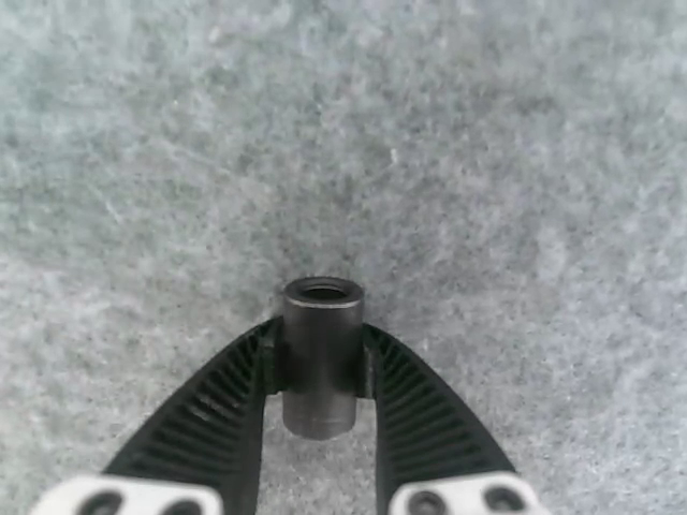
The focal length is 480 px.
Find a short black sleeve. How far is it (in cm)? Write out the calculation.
Position in the image: (321, 311)
Edge pixels: (320, 277), (320, 439)
Apparent size = 439 - 277 = 162 px
True size ≈ 3.8 cm
Distance from the camera = focal length × true size / apparent size = 480 × 3.8 / 162 = 11.3 cm
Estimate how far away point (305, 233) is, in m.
0.120
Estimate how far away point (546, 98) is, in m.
0.115
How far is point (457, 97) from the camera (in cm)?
11.4
